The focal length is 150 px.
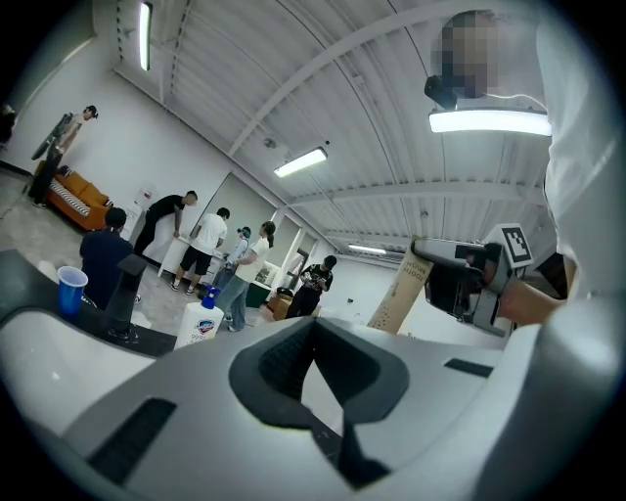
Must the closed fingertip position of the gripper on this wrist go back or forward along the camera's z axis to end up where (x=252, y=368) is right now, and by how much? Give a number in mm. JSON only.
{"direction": "back", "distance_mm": 51}

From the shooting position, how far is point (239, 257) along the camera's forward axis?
7.803 feet

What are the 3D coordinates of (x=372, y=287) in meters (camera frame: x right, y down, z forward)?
(1.915, 1.290, 4.425)

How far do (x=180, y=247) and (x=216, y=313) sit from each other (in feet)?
8.674

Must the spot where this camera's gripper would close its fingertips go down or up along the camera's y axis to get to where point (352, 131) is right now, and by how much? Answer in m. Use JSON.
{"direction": "up", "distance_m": 1.522}

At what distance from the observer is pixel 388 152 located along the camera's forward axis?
1.615 m

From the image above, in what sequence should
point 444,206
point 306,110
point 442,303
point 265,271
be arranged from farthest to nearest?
point 265,271 > point 444,206 > point 306,110 > point 442,303

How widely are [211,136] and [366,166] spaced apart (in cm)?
307.3

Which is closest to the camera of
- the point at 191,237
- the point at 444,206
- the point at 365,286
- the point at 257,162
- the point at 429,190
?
the point at 429,190

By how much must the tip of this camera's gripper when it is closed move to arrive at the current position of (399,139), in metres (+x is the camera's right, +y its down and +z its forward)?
(1.039, -1.341, 1.273)

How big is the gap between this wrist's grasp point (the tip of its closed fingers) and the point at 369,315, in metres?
4.884

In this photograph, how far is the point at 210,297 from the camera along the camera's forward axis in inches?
11.25

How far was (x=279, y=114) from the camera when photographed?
166.3 cm

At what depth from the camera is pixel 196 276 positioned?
2028mm

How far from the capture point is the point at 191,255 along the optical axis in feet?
6.391

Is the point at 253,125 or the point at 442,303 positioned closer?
the point at 442,303

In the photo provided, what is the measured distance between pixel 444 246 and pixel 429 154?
81.09 inches

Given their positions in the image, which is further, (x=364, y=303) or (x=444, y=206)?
(x=364, y=303)

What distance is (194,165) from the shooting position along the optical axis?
7.549ft

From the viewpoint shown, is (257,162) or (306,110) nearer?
(306,110)

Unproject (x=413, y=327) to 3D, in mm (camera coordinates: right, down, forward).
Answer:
(2734, 2181, 3242)

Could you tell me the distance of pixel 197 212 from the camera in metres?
2.560

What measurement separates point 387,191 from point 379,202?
50.7 centimetres

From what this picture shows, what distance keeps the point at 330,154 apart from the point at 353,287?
160.31 inches

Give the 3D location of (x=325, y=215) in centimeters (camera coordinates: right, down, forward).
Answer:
(36.5, -86.1, 401.7)

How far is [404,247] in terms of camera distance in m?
3.620

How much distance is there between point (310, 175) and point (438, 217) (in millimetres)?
2450
